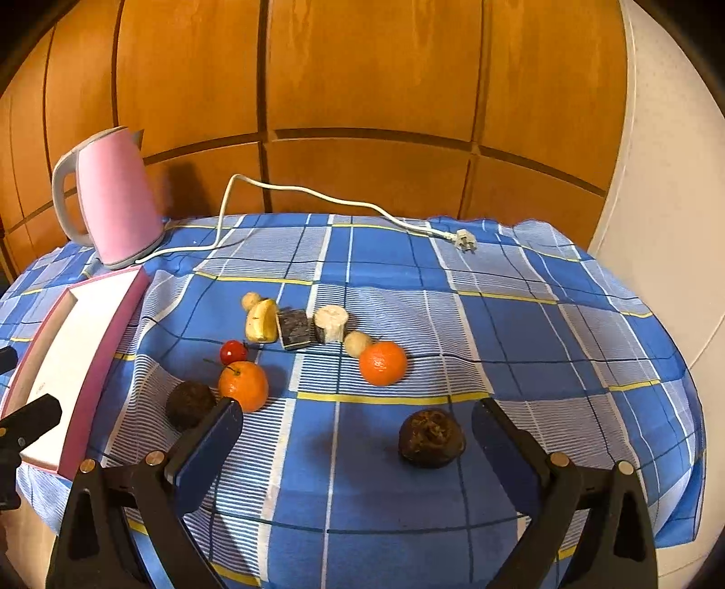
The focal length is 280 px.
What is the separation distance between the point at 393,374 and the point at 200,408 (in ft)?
0.494

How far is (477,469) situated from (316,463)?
11.5cm

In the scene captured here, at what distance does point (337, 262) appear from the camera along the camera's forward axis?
362 mm

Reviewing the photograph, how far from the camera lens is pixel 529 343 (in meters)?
0.270

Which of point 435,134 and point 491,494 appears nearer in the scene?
point 491,494

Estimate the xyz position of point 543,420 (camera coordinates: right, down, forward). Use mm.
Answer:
(166, 92, 194)

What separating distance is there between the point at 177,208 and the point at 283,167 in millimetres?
259

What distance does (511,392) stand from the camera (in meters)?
0.220

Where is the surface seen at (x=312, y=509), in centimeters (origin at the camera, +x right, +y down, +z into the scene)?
(-2.8, 12.1, 14.3)

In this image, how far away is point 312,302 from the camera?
30.4cm

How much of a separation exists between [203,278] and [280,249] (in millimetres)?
120

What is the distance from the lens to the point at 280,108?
1.212ft

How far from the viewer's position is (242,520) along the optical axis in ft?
0.424

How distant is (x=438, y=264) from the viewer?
37.6 cm

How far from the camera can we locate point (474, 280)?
0.351m

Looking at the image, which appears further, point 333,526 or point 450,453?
point 450,453

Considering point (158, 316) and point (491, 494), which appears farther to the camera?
point (158, 316)

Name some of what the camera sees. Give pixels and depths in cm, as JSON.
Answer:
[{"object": "red cherry tomato", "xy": [234, 352], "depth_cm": 22.1}, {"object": "plug", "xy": [466, 239], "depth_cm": 40.2}]
